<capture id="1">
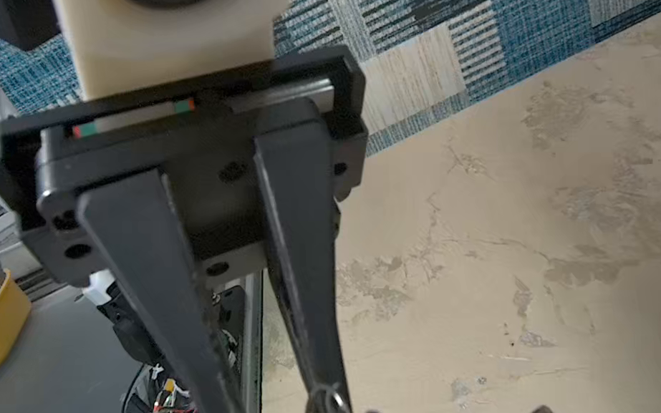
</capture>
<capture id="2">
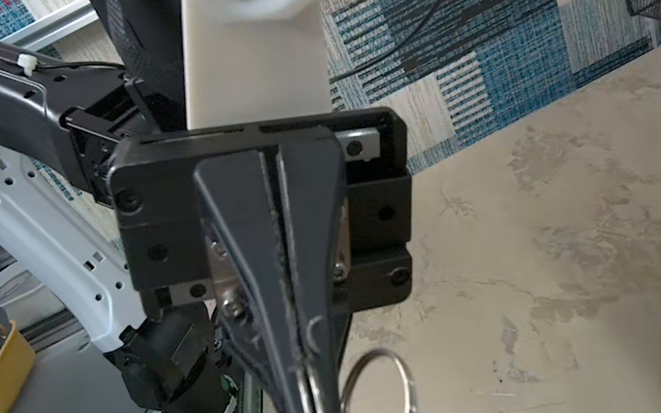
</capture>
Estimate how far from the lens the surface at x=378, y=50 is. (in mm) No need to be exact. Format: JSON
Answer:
{"estimate_mm": 706}
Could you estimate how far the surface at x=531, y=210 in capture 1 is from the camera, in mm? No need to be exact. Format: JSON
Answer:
{"estimate_mm": 488}
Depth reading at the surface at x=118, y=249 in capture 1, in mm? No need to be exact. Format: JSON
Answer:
{"estimate_mm": 114}
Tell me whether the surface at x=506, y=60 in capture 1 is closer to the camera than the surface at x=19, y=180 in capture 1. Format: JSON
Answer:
{"estimate": false}
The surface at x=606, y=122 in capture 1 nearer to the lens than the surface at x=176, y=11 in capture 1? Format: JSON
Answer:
{"estimate": false}
